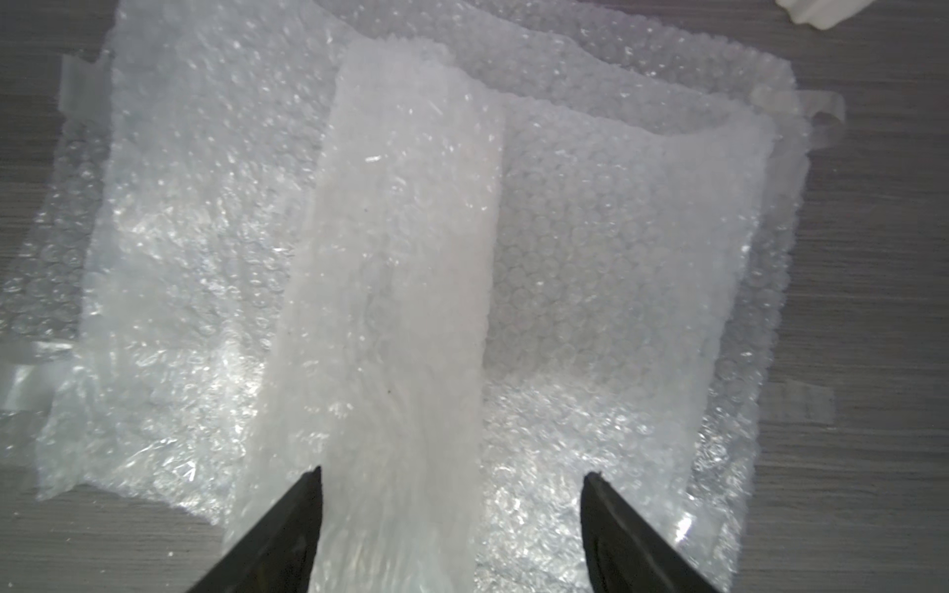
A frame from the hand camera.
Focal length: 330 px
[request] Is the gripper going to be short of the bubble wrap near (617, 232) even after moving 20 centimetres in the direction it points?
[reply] no
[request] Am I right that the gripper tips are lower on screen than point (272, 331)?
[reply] Yes.
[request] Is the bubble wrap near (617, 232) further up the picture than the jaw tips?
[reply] Yes.
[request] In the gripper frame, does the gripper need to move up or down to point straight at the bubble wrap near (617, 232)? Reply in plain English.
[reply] It's up.
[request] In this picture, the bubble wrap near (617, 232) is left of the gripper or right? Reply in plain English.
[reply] Right, judging by the image.
